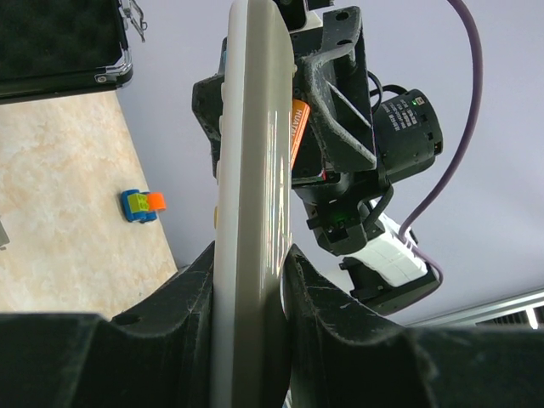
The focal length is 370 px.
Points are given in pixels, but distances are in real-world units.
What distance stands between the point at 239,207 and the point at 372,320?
4.4 centimetres

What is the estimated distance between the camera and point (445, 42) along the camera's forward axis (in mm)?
794

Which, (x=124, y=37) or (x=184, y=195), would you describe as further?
(x=184, y=195)

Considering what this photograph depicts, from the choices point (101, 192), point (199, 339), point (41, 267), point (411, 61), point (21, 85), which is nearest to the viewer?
point (199, 339)

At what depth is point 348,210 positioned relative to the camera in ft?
1.067

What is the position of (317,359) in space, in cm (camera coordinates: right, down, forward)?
(0.8, 2.7, 6.4)

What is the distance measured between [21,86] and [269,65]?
222 millimetres

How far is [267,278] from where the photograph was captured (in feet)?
0.319

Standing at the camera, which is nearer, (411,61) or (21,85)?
(21,85)

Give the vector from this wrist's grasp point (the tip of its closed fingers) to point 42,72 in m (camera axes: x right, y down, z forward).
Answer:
(-0.155, -0.112, 0.100)

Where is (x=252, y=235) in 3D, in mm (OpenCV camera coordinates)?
(-6, 8, 98)

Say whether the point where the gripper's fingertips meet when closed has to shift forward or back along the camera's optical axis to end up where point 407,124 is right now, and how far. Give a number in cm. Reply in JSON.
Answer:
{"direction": "forward", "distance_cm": 12.9}

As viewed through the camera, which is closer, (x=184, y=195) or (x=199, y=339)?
(x=199, y=339)

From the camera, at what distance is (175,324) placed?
6.9 cm

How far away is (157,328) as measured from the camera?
0.066 meters

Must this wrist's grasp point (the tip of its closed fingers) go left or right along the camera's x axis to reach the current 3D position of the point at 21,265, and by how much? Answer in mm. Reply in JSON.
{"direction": "left", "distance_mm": 268}

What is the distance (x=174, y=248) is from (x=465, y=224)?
66.5 cm

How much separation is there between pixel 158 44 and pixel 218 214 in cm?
84.5

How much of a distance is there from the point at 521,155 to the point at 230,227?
0.903 metres

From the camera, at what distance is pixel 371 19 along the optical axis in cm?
79.6

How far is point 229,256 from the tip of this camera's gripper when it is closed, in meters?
0.053

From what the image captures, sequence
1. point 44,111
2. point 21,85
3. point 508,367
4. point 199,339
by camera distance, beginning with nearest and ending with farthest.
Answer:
point 508,367 < point 199,339 < point 21,85 < point 44,111

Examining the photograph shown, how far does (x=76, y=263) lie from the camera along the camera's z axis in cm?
47.8

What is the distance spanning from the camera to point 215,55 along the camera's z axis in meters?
0.818

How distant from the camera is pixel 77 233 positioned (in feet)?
1.640

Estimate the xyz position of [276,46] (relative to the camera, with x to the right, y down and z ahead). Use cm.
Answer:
(0.1, -5.0, 11.5)

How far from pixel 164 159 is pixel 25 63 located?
23.81 inches
